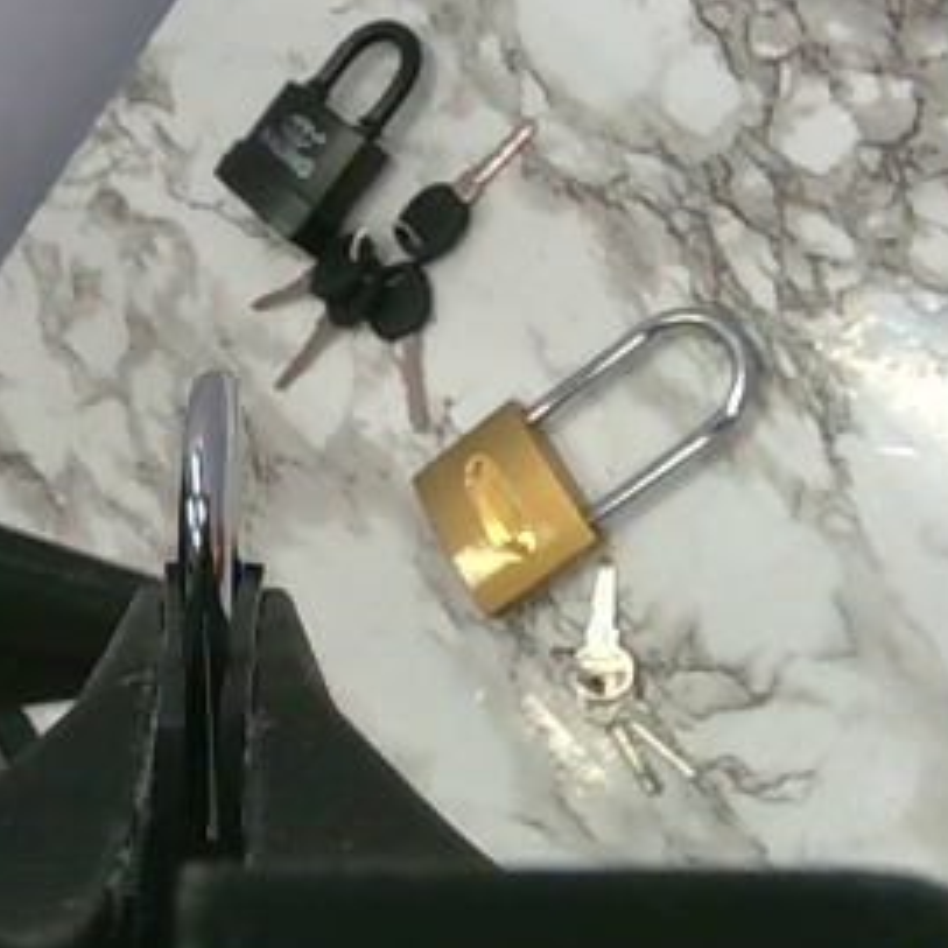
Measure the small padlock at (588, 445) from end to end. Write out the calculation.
Physical size: about 11.3 cm
Opposite edges: (448, 551), (739, 333)
Size in pixels = sqrt((739 - 448)^2 + (551 - 333)^2) = 364 px
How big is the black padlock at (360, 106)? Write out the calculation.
Physical size: about 8.8 cm
Opposite edges: (262, 219), (419, 40)
Size in pixels = sqrt((419 - 262)^2 + (219 - 40)^2) = 238 px
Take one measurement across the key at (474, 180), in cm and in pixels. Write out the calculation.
Physical size: about 6.2 cm
Opposite edges: (404, 250), (531, 124)
Size in pixels = sqrt((531 - 404)^2 + (250 - 124)^2) = 179 px
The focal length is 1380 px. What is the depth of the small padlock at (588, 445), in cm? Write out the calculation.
Distance = focal length * physical size / size in pixels = 1380 * 11.3 / 364 = 42.8 cm
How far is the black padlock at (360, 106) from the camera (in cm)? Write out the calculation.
Distance = focal length * physical size / size in pixels = 1380 * 8.8 / 238 = 51.0 cm
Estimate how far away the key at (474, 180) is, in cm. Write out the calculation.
Distance = focal length * physical size / size in pixels = 1380 * 6.2 / 179 = 47.8 cm
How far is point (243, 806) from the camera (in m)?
0.087
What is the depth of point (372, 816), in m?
0.085
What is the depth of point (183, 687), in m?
0.112
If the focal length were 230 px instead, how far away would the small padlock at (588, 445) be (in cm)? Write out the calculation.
Distance = focal length * physical size / size in pixels = 230 * 11.3 / 364 = 7.1 cm
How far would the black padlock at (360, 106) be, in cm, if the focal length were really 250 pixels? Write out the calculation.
Distance = focal length * physical size / size in pixels = 250 * 8.8 / 238 = 9.2 cm
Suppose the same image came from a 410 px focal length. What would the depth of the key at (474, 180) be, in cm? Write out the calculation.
Distance = focal length * physical size / size in pixels = 410 * 6.2 / 179 = 14.2 cm
